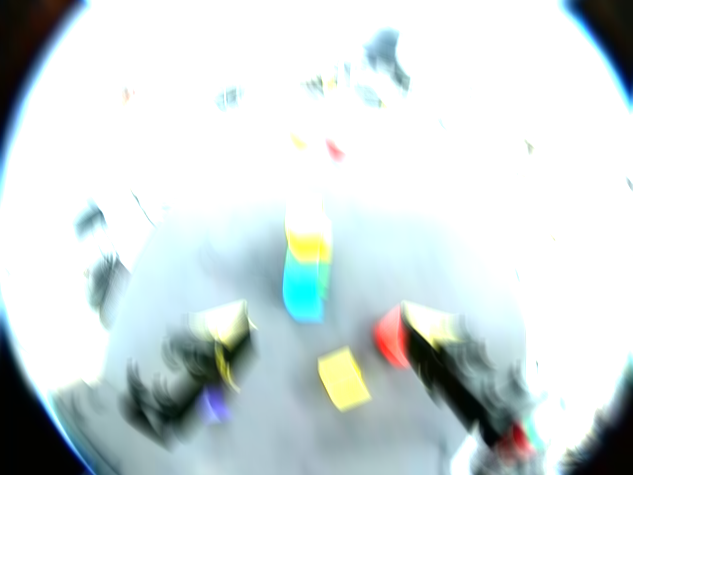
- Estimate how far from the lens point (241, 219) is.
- Point (241, 219) sits about 29.7 cm away.
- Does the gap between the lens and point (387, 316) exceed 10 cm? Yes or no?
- yes
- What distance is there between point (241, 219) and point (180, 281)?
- My estimate is 13.2 cm.
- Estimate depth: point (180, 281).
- About 23.4 cm from the camera.
